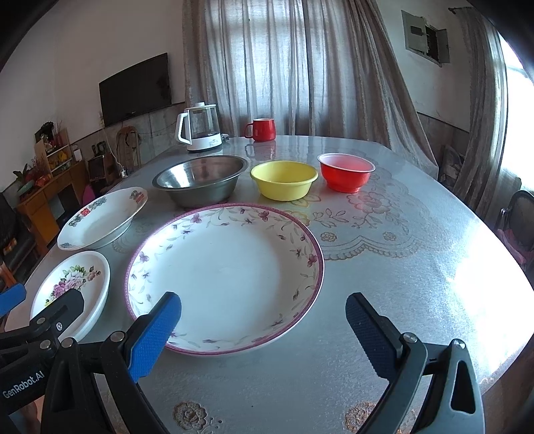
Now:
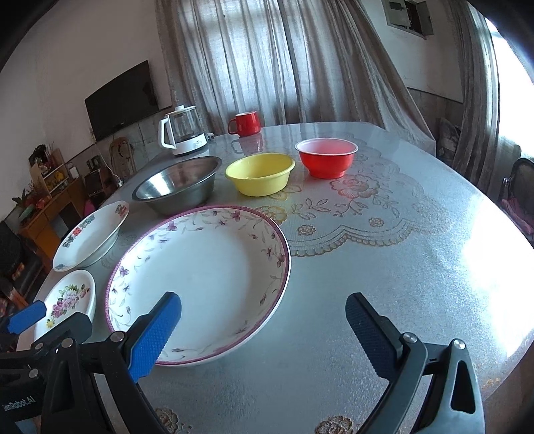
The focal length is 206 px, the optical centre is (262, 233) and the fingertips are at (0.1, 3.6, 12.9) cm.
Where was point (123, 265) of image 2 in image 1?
[143, 251]
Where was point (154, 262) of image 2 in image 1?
[176, 252]
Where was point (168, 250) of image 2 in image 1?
[191, 242]
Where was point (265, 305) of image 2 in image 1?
[299, 300]
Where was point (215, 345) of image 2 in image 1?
[252, 337]
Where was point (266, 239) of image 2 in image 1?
[295, 240]
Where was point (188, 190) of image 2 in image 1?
[214, 185]
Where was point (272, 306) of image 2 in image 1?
[311, 300]
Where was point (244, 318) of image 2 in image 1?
[278, 311]
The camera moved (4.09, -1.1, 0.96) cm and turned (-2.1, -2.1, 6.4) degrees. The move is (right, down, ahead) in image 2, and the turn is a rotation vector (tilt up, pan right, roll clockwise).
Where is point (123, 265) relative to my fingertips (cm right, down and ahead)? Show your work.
Match in image 1: (143, 251)
Lens distortion: too large to triangulate
Estimated depth ≈ 20.2 cm
Right of the camera ≈ -16.5 cm
Down from the camera ≈ 3.8 cm
Offset = (right, down, depth) - fingertips = (-16.5, 3.8, 20.2) - (0.1, 3.6, 12.9) = (-16.6, 0.2, 7.3) cm
Between the fingers? no
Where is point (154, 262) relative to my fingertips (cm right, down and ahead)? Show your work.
Match in image 1: (176, 252)
Lens distortion: too large to triangulate
Estimated depth ≈ 22.4 cm
Right of the camera ≈ -13.2 cm
Down from the camera ≈ 3.6 cm
Offset = (right, down, depth) - fingertips = (-13.2, 3.6, 22.4) - (0.1, 3.6, 12.9) = (-13.3, 0.0, 9.5) cm
Between the fingers? no
